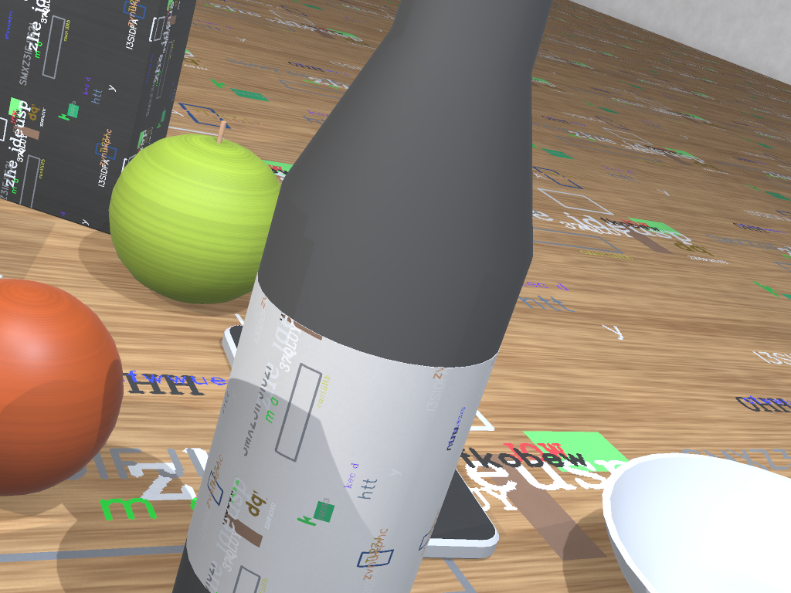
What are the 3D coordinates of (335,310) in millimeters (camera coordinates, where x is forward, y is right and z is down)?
(216, -13, 3)

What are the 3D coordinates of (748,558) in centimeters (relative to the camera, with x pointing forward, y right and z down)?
(41.2, 14.1, 10.5)

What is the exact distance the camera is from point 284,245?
0.223 meters

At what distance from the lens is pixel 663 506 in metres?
0.407

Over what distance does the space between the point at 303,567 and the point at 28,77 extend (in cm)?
37.3

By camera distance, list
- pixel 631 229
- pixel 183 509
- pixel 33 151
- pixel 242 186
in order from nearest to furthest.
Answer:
pixel 183 509, pixel 242 186, pixel 33 151, pixel 631 229

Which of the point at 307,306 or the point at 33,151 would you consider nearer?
the point at 307,306

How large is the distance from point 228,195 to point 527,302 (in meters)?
0.251

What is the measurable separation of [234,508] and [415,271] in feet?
0.245

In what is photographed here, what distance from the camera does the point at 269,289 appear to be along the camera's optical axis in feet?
0.748

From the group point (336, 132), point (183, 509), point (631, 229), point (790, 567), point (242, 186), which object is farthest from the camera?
point (631, 229)

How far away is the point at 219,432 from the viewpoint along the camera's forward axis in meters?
0.247

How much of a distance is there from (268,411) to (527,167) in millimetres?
78

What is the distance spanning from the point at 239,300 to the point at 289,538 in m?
0.292

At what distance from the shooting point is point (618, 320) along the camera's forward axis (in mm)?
666

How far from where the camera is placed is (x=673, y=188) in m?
1.169

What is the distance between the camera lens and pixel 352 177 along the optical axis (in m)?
0.212

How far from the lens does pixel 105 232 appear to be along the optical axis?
1.788 feet

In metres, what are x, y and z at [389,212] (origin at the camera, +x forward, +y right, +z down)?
(0.209, -0.001, -0.017)

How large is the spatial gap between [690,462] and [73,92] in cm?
34.7

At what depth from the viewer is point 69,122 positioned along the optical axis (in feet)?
1.729

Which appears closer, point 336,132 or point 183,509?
point 336,132
